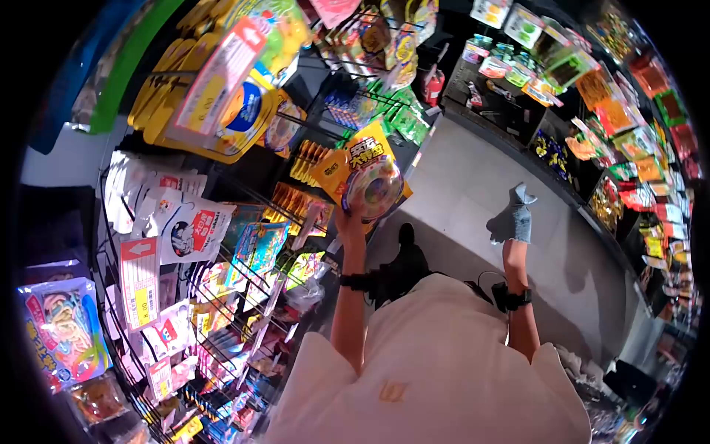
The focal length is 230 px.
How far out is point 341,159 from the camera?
44.7 cm

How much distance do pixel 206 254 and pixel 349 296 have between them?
0.301m

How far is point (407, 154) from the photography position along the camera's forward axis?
1.219m

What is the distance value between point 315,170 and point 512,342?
557mm

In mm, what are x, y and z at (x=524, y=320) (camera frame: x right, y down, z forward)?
(329, 167, 355)

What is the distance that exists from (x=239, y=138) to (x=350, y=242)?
320 mm

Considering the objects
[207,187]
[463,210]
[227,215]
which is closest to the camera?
[227,215]

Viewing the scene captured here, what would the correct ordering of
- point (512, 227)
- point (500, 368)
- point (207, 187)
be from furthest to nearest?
point (207, 187) → point (512, 227) → point (500, 368)

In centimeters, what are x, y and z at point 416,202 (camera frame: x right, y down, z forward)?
(33.8, -22.2, 138.1)

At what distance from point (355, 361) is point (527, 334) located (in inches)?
14.29

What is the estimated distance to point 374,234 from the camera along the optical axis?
1.324m

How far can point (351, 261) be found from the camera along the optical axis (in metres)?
0.499

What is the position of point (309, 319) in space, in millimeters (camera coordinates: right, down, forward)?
(-353, 542, 1425)

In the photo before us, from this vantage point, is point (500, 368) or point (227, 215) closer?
point (500, 368)

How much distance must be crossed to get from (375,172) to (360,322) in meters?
0.335

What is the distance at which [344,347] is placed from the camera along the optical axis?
42.1cm

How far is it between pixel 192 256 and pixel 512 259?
1.866 ft

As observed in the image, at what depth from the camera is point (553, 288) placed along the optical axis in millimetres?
1363

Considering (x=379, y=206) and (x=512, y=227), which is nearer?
(x=512, y=227)

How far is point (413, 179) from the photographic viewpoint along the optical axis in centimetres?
132.7

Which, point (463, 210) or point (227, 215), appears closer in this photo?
point (227, 215)

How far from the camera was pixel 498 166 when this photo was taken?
48.93 inches

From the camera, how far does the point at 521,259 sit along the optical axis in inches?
14.67
